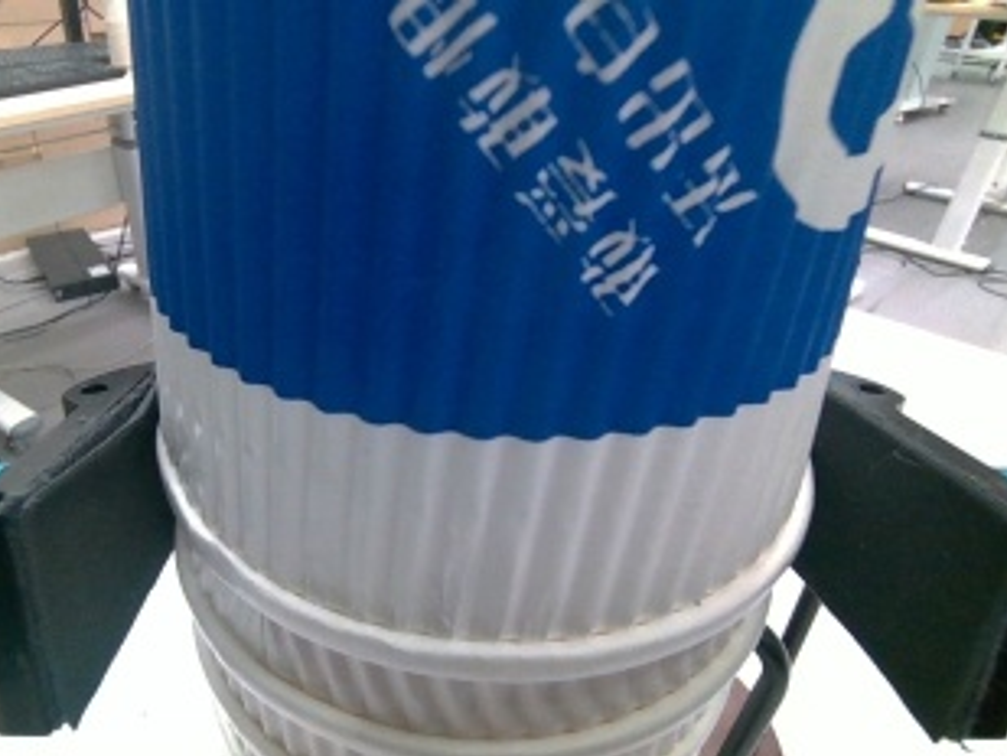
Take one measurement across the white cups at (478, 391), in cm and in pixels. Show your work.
Actual size ≈ 5.6 cm
Endpoints: (158, 391), (822, 391)
Size in pixels = 822 - 158 = 664 px
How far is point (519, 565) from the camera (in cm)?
5.1
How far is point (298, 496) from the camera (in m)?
0.054
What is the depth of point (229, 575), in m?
0.061
